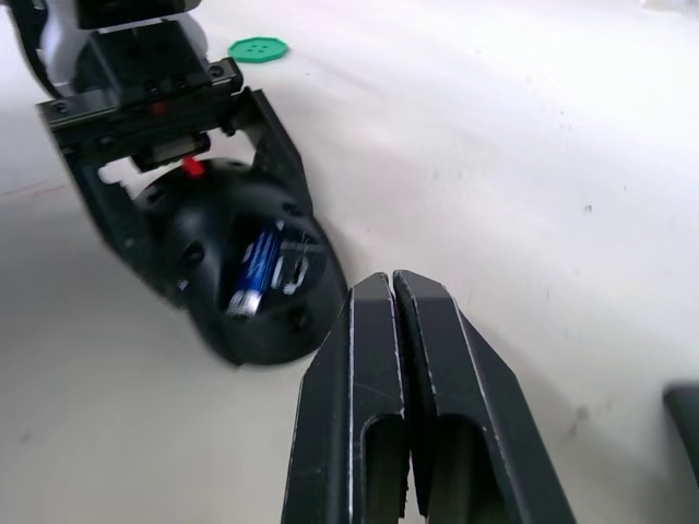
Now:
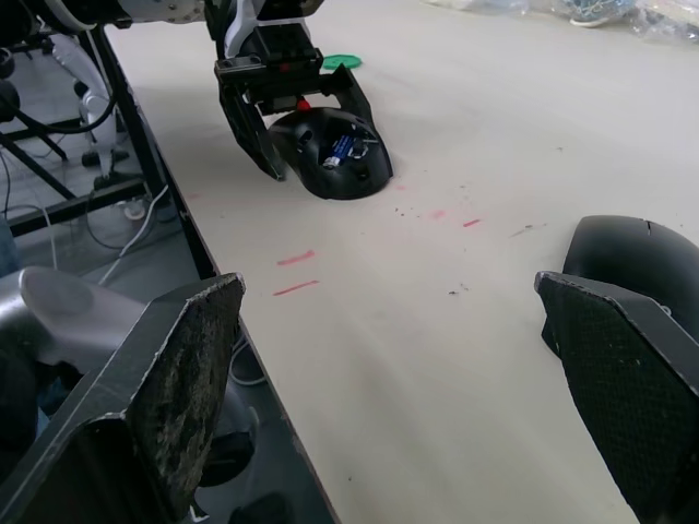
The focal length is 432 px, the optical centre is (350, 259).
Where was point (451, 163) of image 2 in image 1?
[445, 251]
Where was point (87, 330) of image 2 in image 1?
out of view
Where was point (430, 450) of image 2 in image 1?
out of view
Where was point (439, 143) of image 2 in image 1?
[421, 206]
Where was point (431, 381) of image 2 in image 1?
out of view
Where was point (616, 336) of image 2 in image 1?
on the gripper
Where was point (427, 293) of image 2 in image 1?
out of view
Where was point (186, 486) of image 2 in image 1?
on the gripper
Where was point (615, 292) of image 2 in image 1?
on the gripper
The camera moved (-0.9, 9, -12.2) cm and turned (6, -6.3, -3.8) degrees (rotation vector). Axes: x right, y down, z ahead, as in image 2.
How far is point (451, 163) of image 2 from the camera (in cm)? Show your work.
In image 1: (445, 251)
Lens distortion: small
Corrected for the turn = (445, 251) rotated by (-6, 6.3, 3.8) degrees = (496, 305)
Parallax in y = 305 − 163 = 142 px
Pixels from centre = 305 − 259 = 46 px
Depth = (focal length × move down − pixels from centre × move ahead) ÷ parallax = (432 × 9 − 46 × (-12.2)) ÷ 142 = (3888 − (-561.2)) ÷ 142 = 4449.2 ÷ 142 = 31.3 cm
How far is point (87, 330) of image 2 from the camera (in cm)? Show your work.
In image 1: out of view, so can't triangulate
Estimated depth ≈ 39.3 cm
